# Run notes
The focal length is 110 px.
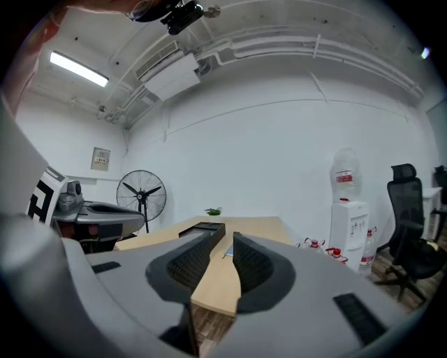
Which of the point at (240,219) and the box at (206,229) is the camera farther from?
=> The point at (240,219).
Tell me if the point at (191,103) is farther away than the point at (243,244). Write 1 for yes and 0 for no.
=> 1
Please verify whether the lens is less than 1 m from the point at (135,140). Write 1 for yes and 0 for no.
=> 0
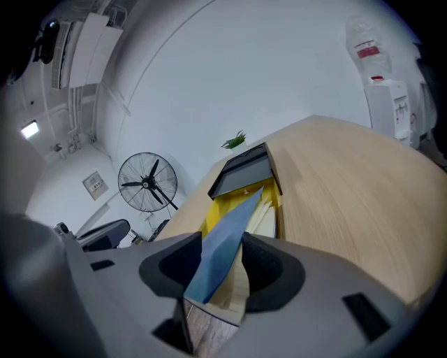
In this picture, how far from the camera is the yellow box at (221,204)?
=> 0.35 m.
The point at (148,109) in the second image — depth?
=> 0.96 m.
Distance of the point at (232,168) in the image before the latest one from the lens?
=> 1.22 m.
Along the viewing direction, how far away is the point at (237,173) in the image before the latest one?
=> 1.20 m.
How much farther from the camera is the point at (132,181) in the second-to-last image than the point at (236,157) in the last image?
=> 0.80 m.
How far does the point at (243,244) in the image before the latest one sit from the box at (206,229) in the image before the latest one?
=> 0.62 m.
